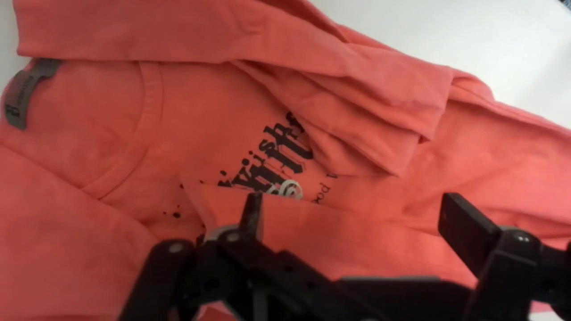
Can you tell how far the sweatshirt at column 192, row 89 is from the camera (mm)? Reply in plain English.
228 mm.
What distance separates the spot at column 556, row 304 from the camera (mm)? Reply in plain English.
About 114 mm.
How much distance separates the camera from the spot at column 537, row 56 (mm)? Reply in plain English.
It's roughly 240 mm from the lens.
Find the distance between the spot at column 366, row 14 and the camera. In mm, please. Reply in plain English.
Its depth is about 234 mm.
The spot at column 158, row 271 is how far from the camera (mm)? Reply in plain English.
97 mm from the camera.
How far is it from the spot at column 556, row 304 over to the sweatshirt at column 192, row 89 (mm)? Reply in plain English.
I'd say 220 mm.
Which one is closer to the lens, the spot at column 208, row 177 or the spot at column 139, row 45, in this image? Reply in plain English.
I'd say the spot at column 139, row 45.
Distance, the spot at column 537, row 56 to the spot at column 158, row 271 (mm)? Reply in plain English.
approx 286 mm
